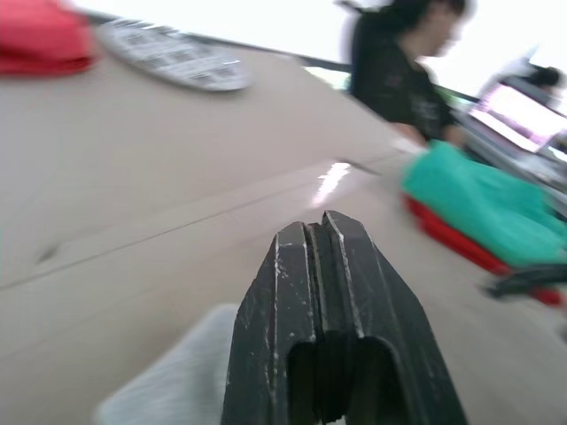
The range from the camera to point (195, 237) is 292 mm.
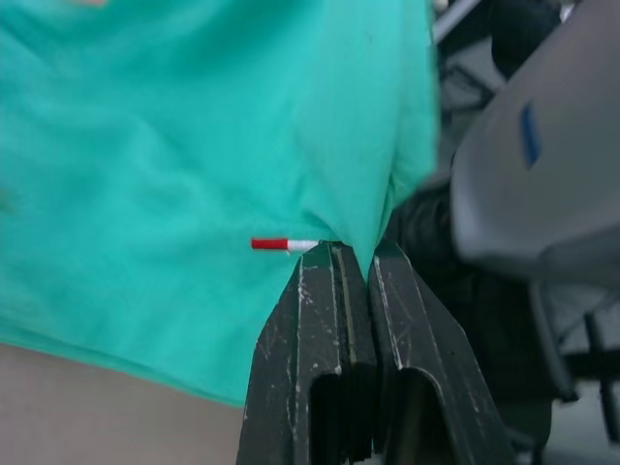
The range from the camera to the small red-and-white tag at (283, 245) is 122 mm.
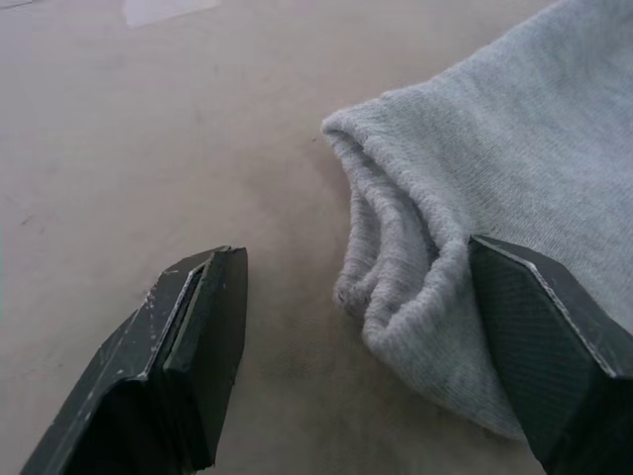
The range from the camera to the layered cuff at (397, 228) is 90 mm.
